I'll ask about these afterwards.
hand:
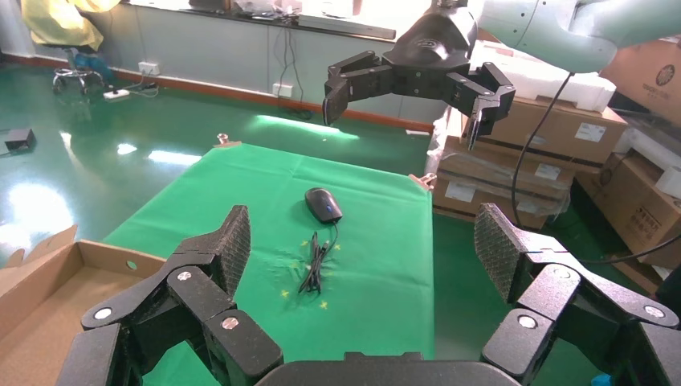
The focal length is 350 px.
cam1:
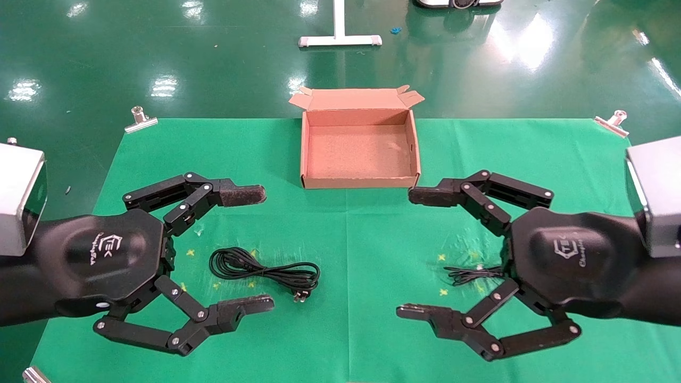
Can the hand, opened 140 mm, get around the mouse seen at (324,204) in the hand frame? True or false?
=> true
